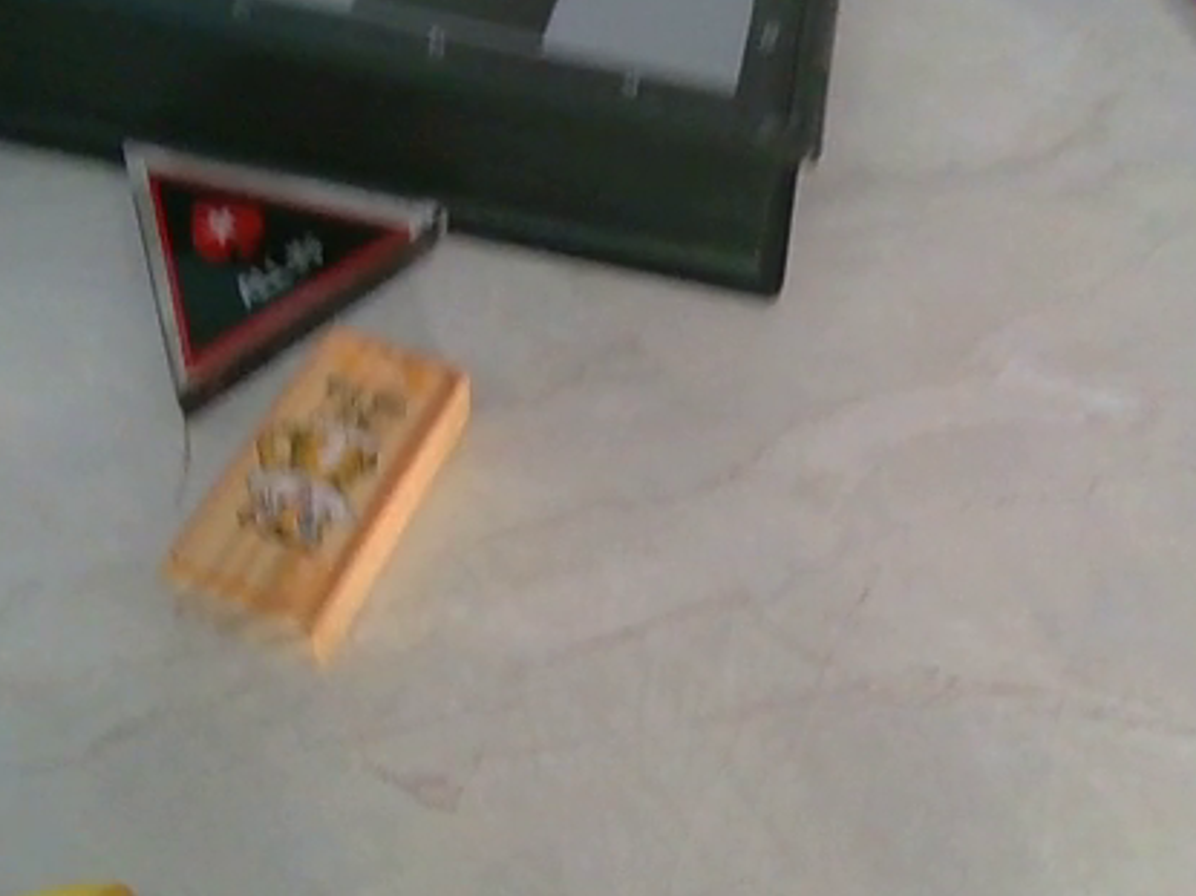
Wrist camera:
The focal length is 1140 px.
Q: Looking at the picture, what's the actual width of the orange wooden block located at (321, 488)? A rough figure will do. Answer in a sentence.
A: The orange wooden block located at (321, 488) is roughly 3 centimeters across.
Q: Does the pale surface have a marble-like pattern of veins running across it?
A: Yes, faint darker veins run across the pale surface.
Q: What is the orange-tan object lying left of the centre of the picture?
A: It looks like a small wooden block with a colourful picture printed on top.
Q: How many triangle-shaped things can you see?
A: Just one
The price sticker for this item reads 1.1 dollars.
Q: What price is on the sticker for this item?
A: 1.1 dollars
